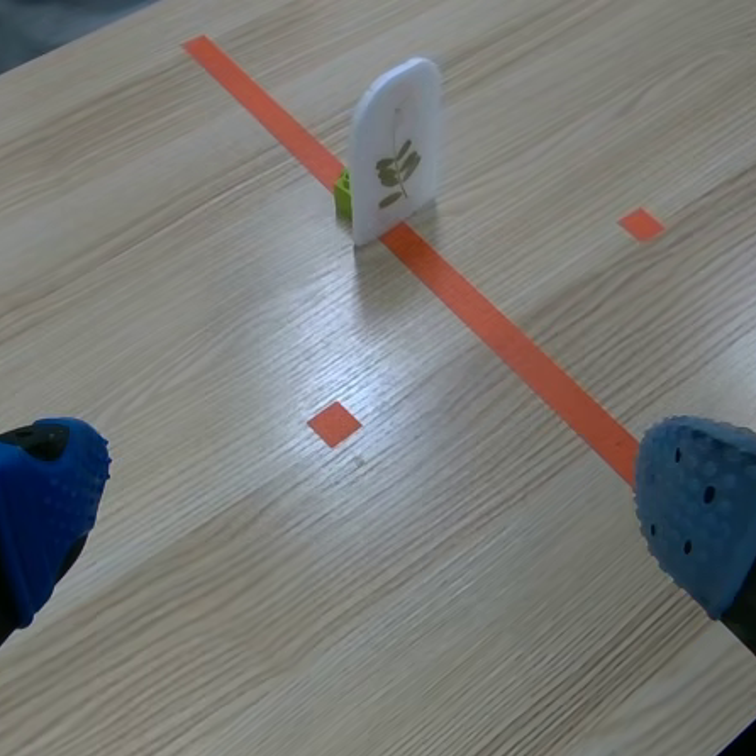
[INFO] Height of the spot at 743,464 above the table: 221 mm
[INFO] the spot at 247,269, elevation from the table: 0 mm
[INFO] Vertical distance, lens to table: 304 mm
